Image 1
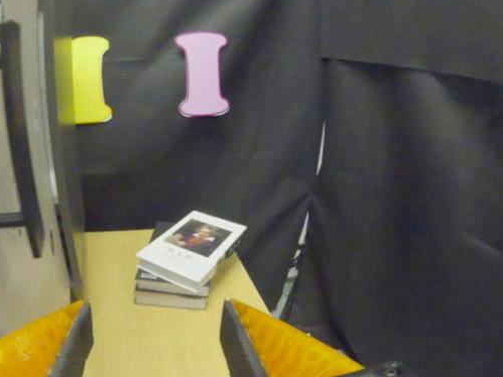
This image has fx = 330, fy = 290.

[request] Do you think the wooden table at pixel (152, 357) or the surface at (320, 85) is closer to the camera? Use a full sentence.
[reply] Comparing the wooden table at pixel (152, 357) with the surface at (320, 85), the nearer to the camera is the wooden table at pixel (152, 357).
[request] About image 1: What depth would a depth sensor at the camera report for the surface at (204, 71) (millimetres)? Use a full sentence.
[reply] Measured from the camera, the surface at (204, 71) is 865mm away.
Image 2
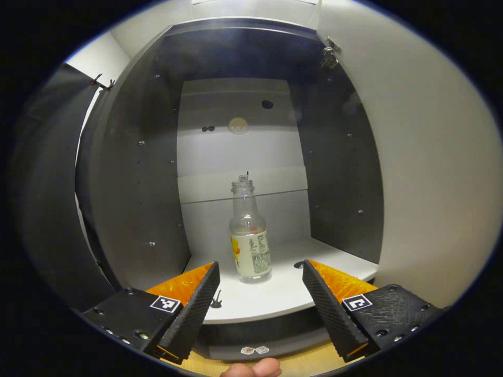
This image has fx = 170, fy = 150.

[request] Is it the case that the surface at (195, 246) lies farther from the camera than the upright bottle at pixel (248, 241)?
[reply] yes
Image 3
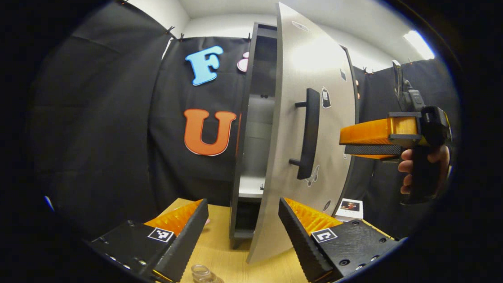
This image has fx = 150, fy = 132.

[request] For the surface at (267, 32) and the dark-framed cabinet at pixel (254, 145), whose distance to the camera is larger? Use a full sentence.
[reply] Checking the surface at (267, 32) against the dark-framed cabinet at pixel (254, 145), the farther from the camera turns out to be the dark-framed cabinet at pixel (254, 145).
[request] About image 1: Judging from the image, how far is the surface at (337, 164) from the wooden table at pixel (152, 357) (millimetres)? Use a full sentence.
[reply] The surface at (337, 164) and the wooden table at pixel (152, 357) are 835mm apart.
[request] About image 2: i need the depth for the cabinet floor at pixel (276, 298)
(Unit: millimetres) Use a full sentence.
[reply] Looking through the camera, the cabinet floor at pixel (276, 298) is about 182mm away.
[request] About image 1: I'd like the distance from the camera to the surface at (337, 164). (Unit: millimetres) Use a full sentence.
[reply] The distance between the lens and the surface at (337, 164) is 1054mm.
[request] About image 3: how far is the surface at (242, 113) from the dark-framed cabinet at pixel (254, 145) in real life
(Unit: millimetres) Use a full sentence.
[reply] The distance of the dark-framed cabinet at pixel (254, 145) from the surface at (242, 113) is about 295mm.
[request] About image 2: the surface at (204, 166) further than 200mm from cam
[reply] yes
